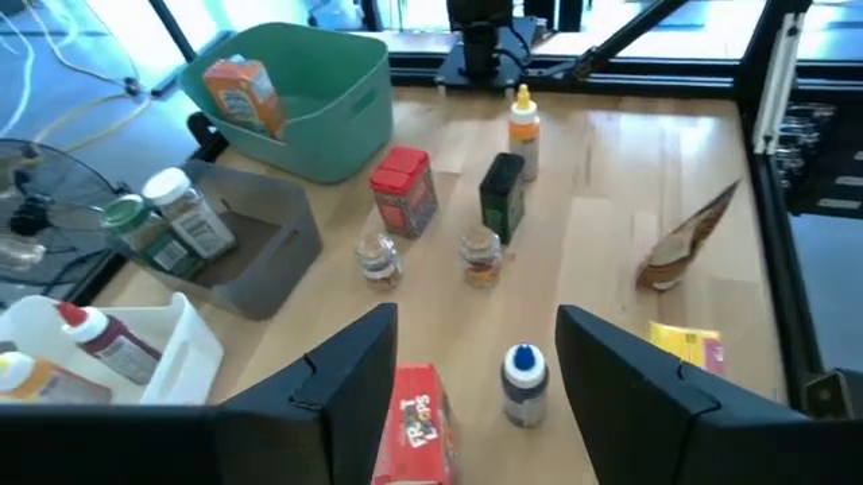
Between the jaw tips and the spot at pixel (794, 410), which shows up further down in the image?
The spot at pixel (794, 410).
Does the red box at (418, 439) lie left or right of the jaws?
Left.
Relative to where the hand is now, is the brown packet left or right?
Right.
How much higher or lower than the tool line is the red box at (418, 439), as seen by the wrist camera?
Down 13.2 cm.
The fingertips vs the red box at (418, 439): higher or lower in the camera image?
Higher.
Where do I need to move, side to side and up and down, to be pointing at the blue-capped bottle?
Right 4.8 cm, down 12.2 cm.
